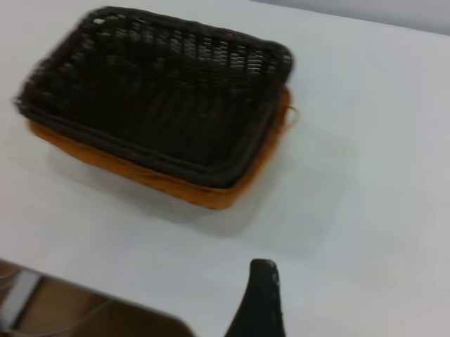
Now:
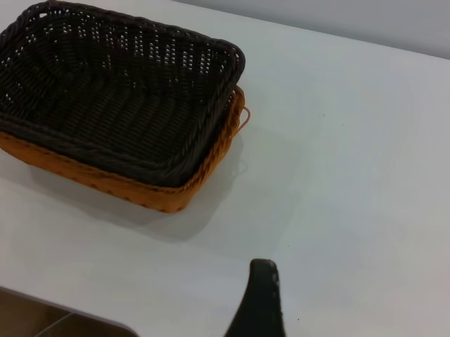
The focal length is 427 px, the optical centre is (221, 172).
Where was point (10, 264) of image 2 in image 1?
[73, 258]
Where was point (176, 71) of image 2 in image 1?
[225, 72]
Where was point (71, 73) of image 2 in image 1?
[124, 75]
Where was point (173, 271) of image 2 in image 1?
[223, 268]
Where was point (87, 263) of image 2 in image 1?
[143, 259]
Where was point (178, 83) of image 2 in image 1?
[226, 83]
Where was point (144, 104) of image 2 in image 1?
[193, 104]
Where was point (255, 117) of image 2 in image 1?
[303, 113]
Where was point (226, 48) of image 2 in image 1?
[277, 50]
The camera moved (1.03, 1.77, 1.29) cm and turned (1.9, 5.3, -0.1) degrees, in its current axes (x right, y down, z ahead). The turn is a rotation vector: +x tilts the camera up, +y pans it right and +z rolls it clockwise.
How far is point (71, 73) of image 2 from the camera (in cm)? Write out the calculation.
Same point in image 1: (124, 75)
Lens distortion: small
Corrected for the turn = (124, 75) rotated by (-1.9, -5.3, 0.1) degrees = (82, 87)
Parallax in y = 87 − 73 = 14 px
Pixels from centre = 87 − 172 = -85 px
Depth = (focal length × move down − pixels from centre × move ahead) ÷ parallax = (427 × 1.77 − (-85) × 1.29) ÷ 14 = (755.79 − (-109.65)) ÷ 14 = 865.44 ÷ 14 = 61.8 cm
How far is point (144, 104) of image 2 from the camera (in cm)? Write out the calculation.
Same point in image 1: (193, 104)
Lens distortion: small
Corrected for the turn = (193, 104) rotated by (-1.9, -5.3, 0.1) degrees = (153, 118)
Parallax in y = 118 − 104 = 14 px
Pixels from centre = 118 − 172 = -54 px
Depth = (focal length × move down − pixels from centre × move ahead) ÷ parallax = (427 × 1.77 − (-54) × 1.29) ÷ 14 = (755.79 − (-69.66)) ÷ 14 = 825.45 ÷ 14 = 59.0 cm
